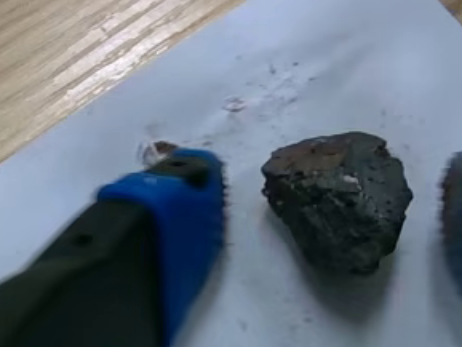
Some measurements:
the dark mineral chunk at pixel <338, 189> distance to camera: 10.6 centimetres
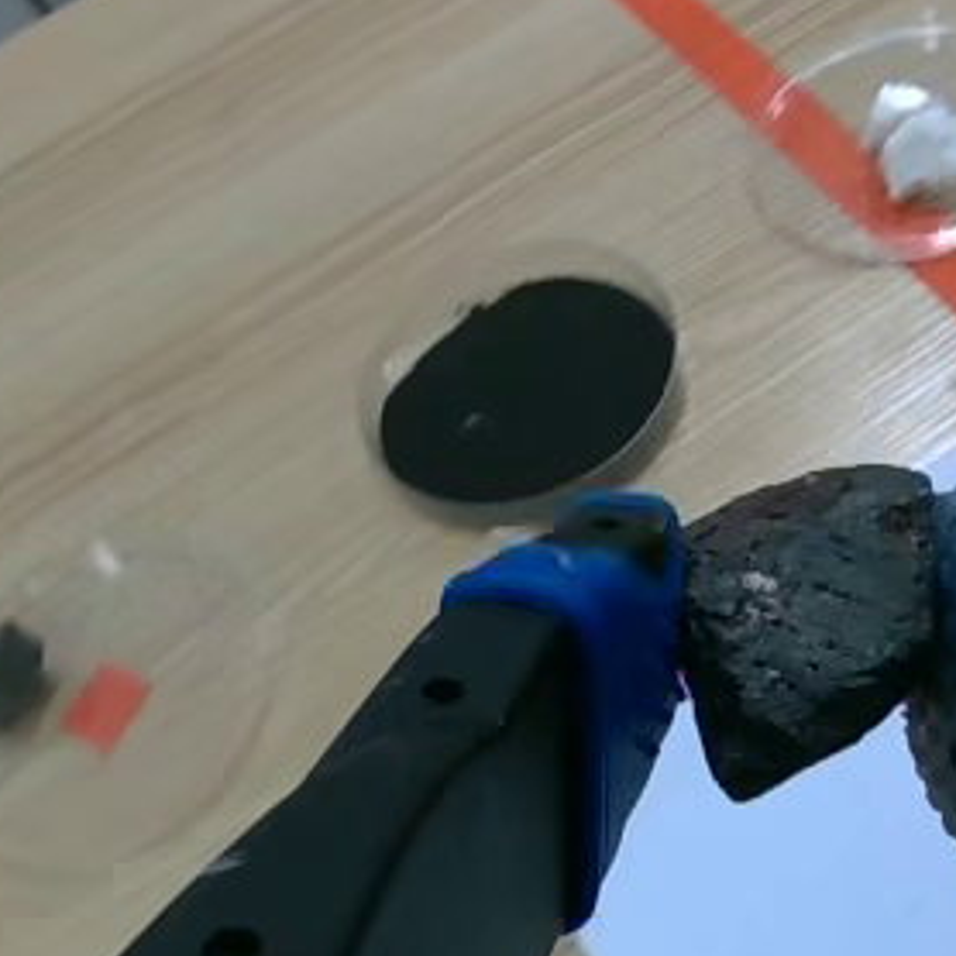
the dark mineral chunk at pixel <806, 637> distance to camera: 11.8 centimetres
